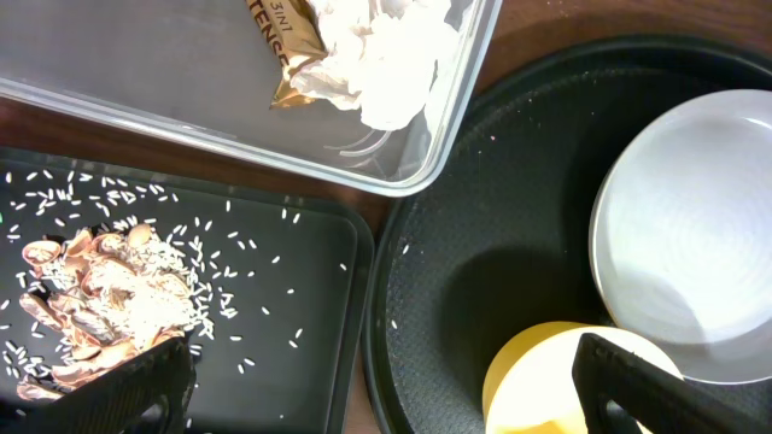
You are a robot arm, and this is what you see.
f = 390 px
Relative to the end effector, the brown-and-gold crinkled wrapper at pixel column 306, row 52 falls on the left.
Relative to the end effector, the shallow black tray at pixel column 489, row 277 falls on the right.
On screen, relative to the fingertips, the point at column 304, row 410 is lower.
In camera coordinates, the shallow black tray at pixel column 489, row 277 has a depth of 26.1 centimetres.
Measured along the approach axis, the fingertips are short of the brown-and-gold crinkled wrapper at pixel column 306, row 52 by 16.4 centimetres.
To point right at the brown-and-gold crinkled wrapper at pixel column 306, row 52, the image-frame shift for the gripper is up.
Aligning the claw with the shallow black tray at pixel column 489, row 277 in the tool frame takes 6.9 centimetres to the right and 7.9 centimetres down.
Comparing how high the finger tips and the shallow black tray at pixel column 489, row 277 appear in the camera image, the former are lower.
